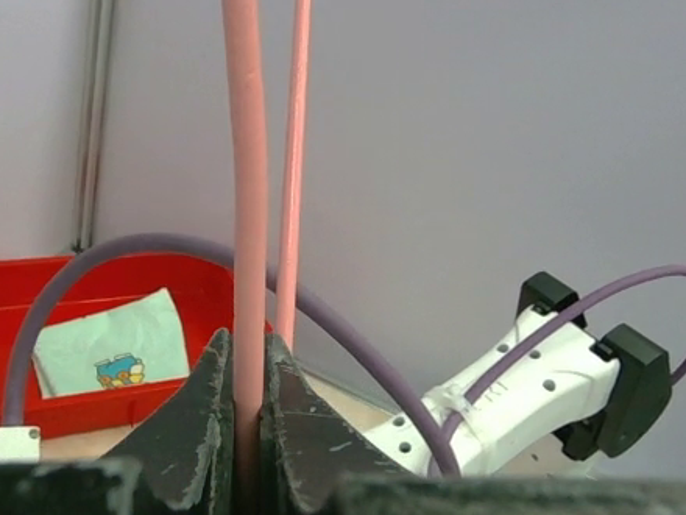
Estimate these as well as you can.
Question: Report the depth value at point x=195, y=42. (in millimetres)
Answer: 937 mm.

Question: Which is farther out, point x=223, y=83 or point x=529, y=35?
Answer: Point x=223, y=83.

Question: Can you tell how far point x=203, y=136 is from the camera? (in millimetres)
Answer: 996 mm.

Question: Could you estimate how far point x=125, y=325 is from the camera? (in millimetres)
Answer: 923 mm.

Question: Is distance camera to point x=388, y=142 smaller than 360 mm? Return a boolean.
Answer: False

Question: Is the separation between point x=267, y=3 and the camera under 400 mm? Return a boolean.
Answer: False

